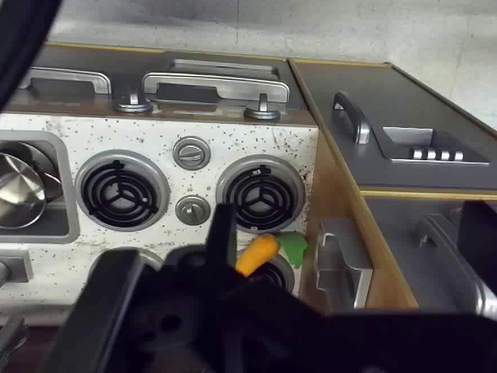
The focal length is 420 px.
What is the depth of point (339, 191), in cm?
47.8
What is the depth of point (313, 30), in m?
0.992
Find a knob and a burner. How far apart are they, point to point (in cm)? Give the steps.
Knob: pixel (192, 206), depth ≈ 63.3 cm
Burner: pixel (121, 184), depth ≈ 60.4 cm
Gap in the image plane ≈ 10.2 cm
Depth gap = 63.3 - 60.4 = 2.9 cm
Straight-line distance = √(gap in the image plane² + depth gap²) = √(10.2² + 2.9²) = 10.6 cm
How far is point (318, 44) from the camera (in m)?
1.008
